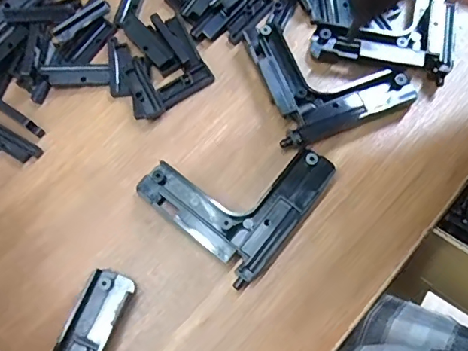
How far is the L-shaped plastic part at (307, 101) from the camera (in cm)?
25.5
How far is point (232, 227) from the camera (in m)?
0.229
